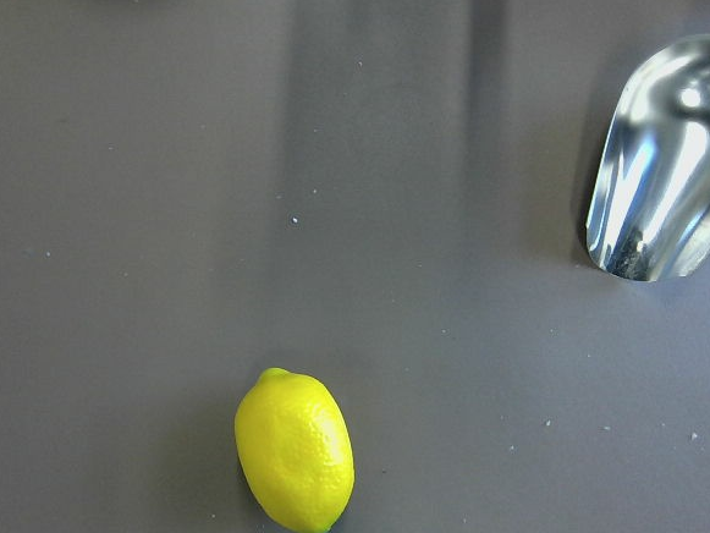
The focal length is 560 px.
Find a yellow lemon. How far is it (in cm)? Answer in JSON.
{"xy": [290, 424], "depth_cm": 29.6}
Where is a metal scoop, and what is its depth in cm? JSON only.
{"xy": [650, 219], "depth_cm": 34.3}
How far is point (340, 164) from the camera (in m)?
0.380
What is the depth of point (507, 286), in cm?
36.2
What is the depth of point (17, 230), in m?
0.382
